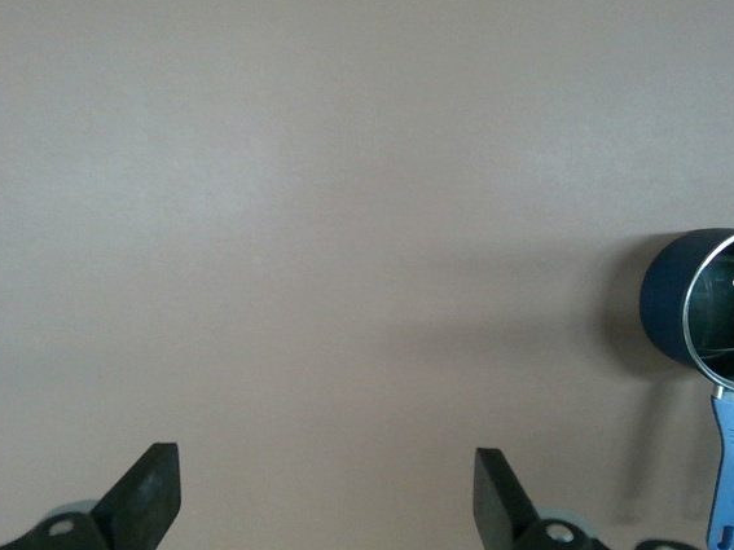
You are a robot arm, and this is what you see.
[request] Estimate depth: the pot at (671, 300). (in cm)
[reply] I'd say 51.5 cm.
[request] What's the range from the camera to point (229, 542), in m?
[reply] Roughly 0.591 m.
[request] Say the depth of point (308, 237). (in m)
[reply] Looks like 0.556 m.
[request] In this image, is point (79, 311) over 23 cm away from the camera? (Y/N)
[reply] Y
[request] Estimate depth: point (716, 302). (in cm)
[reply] 57.3 cm, roughly.
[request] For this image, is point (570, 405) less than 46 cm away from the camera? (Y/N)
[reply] N
